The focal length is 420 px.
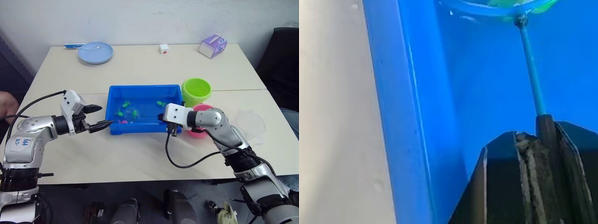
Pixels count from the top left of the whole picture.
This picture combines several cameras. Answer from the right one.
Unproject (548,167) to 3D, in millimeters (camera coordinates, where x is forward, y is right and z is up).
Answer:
(73, 18, -10)

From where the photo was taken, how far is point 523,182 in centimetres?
6.7

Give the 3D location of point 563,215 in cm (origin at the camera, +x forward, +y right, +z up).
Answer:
(6.4, 1.8, -1.7)

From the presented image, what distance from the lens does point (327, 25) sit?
0.627ft

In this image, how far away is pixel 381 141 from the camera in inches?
6.95

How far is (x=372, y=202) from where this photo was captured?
16.8 centimetres

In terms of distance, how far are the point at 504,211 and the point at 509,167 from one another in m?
0.010

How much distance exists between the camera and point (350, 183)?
16.9cm

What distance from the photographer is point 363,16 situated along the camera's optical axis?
19.6 centimetres

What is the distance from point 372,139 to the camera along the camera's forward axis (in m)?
0.177

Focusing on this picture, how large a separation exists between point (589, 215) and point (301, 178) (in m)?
0.130

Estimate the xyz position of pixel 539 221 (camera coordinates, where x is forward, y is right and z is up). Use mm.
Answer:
(63, 14, -17)

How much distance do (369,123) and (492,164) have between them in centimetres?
11.6

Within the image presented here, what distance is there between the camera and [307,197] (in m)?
0.162

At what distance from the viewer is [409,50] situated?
11.1cm
